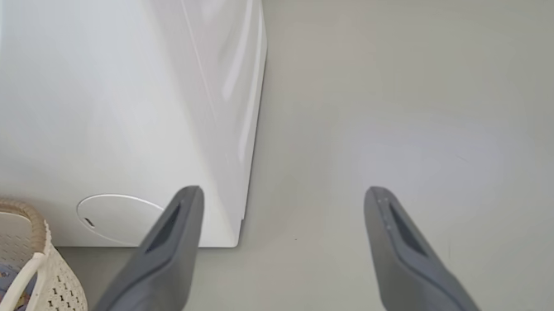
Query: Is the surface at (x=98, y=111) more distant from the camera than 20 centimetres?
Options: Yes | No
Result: Yes
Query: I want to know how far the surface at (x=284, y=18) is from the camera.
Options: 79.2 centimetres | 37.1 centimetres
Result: 79.2 centimetres
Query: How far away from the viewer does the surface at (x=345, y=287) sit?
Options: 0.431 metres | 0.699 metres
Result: 0.431 metres
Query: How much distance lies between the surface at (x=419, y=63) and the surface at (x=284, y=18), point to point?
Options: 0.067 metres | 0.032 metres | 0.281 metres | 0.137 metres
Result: 0.281 metres
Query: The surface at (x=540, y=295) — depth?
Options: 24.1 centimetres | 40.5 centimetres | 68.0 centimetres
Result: 40.5 centimetres
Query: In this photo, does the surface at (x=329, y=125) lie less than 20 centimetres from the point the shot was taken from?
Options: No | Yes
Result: No
